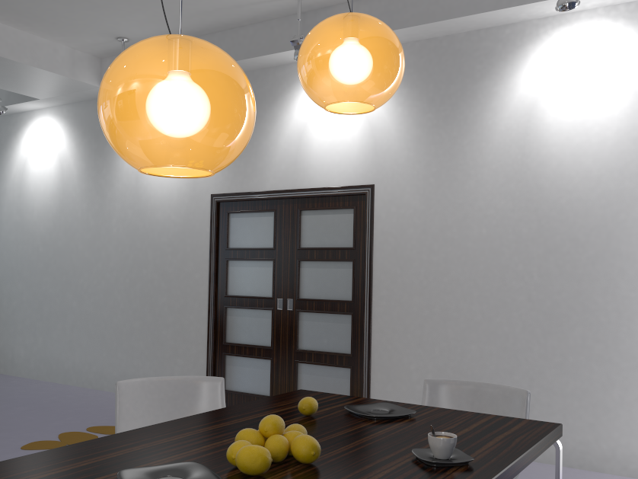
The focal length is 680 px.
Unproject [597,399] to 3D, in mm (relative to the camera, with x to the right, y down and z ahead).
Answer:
(1899, 1093, 4642)

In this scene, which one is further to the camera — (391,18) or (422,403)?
(391,18)

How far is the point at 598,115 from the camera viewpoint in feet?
15.6

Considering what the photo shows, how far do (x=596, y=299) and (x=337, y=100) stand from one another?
10.6ft

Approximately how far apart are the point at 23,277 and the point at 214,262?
2993mm

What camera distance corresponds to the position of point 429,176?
537 cm

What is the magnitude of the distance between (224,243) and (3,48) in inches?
104

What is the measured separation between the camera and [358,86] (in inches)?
84.1

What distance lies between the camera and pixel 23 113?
8.16m

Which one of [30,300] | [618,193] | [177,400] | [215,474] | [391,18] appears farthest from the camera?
[30,300]

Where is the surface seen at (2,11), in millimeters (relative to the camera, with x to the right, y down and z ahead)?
(-2711, -1956, 5760)

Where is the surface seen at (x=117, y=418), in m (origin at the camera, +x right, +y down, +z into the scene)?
(-0.89, 0.79, 2.95)

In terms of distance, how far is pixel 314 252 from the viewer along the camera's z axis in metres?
5.91

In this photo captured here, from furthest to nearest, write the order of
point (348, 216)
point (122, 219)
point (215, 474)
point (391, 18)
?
point (122, 219)
point (348, 216)
point (391, 18)
point (215, 474)

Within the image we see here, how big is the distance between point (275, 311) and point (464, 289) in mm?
1781

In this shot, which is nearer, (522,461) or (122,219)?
(522,461)

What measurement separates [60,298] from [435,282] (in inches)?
178

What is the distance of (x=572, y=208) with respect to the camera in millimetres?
4801

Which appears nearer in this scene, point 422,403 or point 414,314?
point 422,403

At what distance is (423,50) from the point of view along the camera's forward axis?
5.46 metres

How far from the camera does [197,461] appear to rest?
5.98 feet

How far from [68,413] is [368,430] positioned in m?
4.58

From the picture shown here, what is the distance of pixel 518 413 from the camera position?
10.0 feet
